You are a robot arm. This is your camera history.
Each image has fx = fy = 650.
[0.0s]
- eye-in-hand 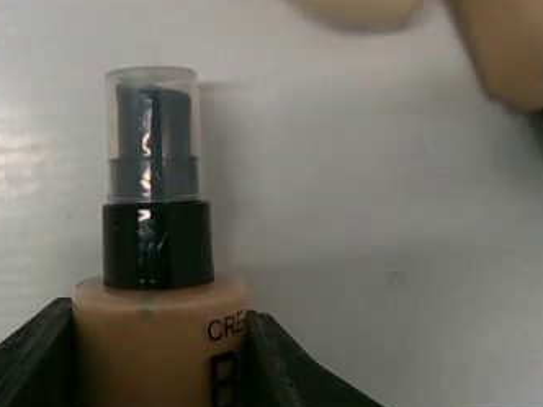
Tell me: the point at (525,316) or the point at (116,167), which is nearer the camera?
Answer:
point at (116,167)
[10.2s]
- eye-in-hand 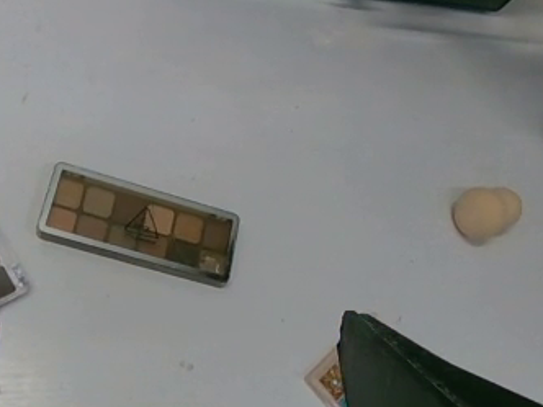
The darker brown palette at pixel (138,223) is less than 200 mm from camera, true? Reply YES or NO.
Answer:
NO
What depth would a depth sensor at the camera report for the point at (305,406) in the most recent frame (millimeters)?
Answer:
418
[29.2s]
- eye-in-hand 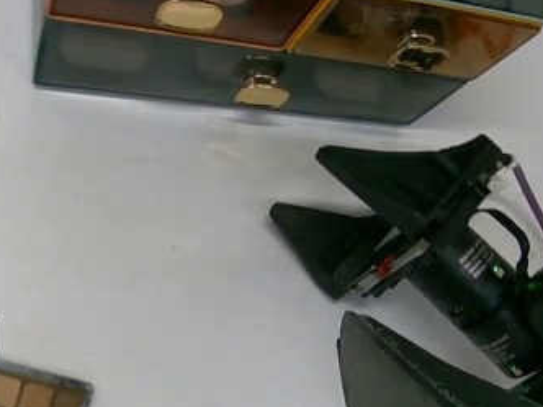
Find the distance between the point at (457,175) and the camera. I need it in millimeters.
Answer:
443
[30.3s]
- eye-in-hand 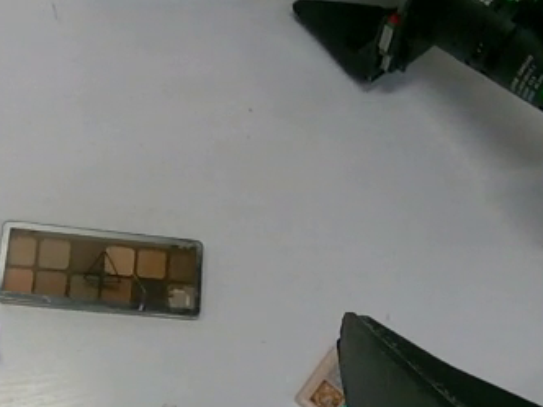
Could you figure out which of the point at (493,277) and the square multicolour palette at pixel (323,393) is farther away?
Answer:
point at (493,277)
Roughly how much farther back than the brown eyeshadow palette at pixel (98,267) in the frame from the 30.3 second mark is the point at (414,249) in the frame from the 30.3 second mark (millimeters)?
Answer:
81
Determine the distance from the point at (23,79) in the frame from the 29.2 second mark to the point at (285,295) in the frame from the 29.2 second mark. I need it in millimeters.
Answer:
251
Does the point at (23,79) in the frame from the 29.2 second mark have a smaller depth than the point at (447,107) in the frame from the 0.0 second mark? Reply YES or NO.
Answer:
NO
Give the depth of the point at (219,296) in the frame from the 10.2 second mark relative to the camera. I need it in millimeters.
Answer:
426
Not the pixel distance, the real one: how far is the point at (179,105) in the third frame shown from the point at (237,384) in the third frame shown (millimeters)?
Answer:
219
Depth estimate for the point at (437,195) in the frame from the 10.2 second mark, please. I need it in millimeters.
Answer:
531
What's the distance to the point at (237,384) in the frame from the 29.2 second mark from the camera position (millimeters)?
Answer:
444
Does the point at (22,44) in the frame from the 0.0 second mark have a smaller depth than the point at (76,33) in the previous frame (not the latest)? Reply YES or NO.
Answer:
YES
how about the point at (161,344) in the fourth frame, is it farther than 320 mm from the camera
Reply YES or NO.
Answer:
YES
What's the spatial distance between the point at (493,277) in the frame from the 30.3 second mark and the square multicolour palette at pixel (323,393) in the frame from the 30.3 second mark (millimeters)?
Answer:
163
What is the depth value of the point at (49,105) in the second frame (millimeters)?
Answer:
433
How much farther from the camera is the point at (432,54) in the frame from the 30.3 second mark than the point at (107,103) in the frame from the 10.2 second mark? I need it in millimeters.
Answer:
101
